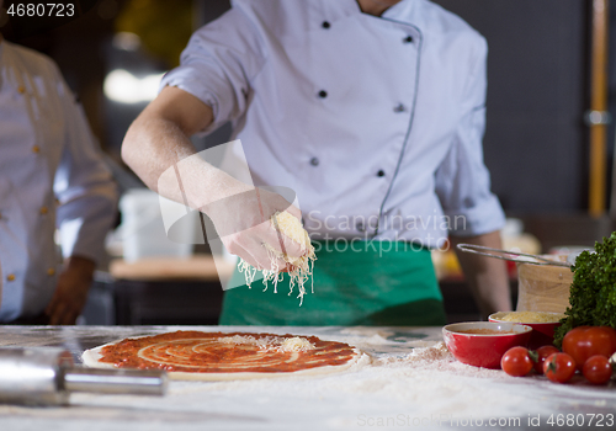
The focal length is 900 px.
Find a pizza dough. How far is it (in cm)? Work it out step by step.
Position in the image: (224, 356)
Endpoints: (81, 356), (360, 356)
Size in pixels = 360 − 81 = 279 px
True size ≈ 34.1 cm
Distance = focal length × true size / size in pixels = 900 × 34.1 / 279 = 110.0 cm
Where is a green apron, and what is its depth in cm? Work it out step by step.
Position in the image: (348, 291)
Endpoints: (224, 303), (436, 281)
Size in pixels = √((436 − 224)² + (303 − 281)²) = 213 px
True size ≈ 32.4 cm
Distance = focal length × true size / size in pixels = 900 × 32.4 / 213 = 136.9 cm
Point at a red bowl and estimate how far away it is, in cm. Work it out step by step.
Position in the image: (484, 341)
Endpoints: (445, 344), (529, 338)
Size in pixels = √((529 − 445)² + (344 − 338)²) = 84 px
True size ≈ 9.8 cm
Distance = focal length × true size / size in pixels = 900 × 9.8 / 84 = 105.0 cm
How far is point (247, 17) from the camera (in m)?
1.408
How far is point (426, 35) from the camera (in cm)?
144.5
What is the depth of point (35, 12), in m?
1.649
